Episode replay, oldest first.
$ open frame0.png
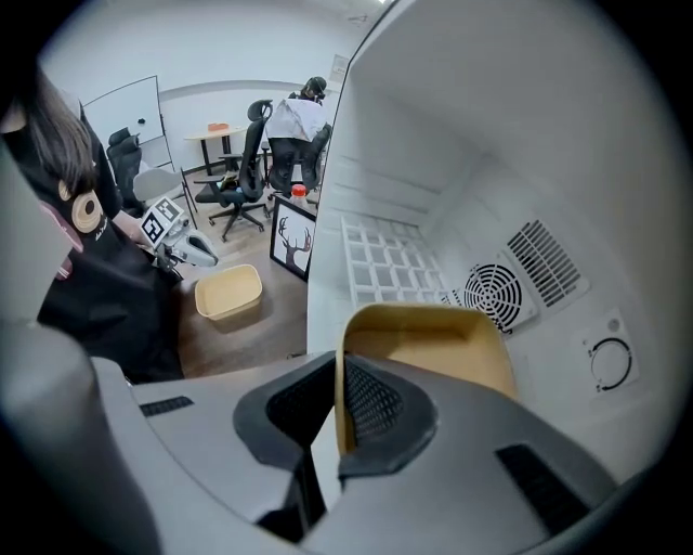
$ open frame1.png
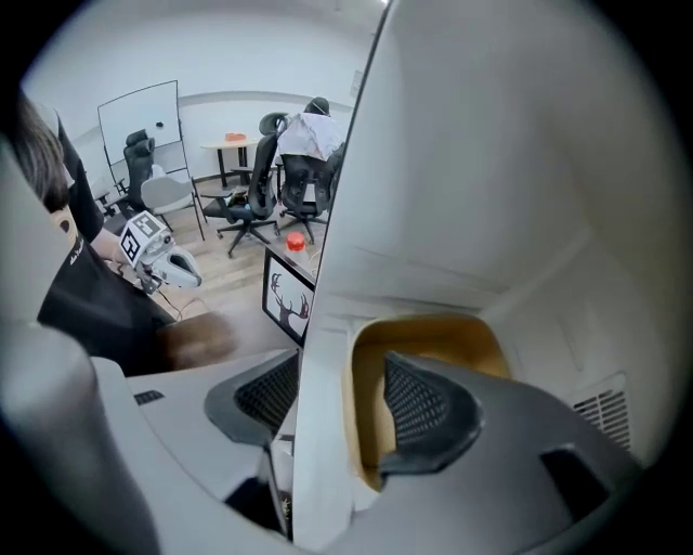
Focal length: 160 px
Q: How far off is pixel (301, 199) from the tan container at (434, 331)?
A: around 146.7 cm
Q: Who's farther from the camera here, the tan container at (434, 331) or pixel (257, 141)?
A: pixel (257, 141)
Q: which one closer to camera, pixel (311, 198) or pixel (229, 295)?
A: pixel (229, 295)
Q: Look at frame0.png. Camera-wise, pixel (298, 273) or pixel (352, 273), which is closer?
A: pixel (352, 273)
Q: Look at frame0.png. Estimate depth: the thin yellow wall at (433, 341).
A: around 13.9 cm
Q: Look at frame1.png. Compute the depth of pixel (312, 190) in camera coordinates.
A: around 131.5 cm
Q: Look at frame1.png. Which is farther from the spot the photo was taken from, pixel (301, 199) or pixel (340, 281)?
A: pixel (301, 199)
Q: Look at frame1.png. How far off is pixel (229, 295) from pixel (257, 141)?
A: around 222.4 cm
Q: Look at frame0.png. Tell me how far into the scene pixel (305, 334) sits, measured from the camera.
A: around 39.1 cm
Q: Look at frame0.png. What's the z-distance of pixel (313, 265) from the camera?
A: around 36.9 cm
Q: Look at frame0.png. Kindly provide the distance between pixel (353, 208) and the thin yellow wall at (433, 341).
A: around 21.7 cm
